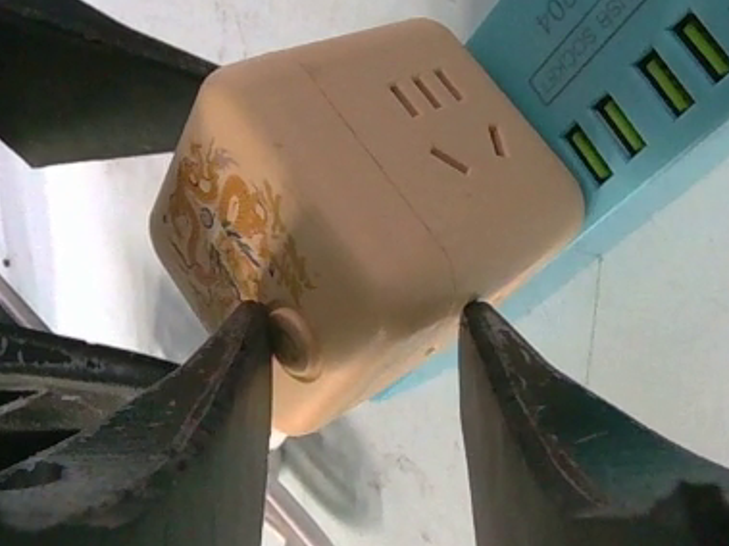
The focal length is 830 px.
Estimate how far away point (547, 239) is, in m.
0.152
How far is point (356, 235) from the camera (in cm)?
13.1
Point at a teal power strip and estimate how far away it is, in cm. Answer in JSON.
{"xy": [685, 12], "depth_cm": 13.7}
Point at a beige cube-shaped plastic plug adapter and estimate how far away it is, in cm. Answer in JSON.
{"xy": [368, 200], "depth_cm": 13.5}
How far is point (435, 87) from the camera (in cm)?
15.6
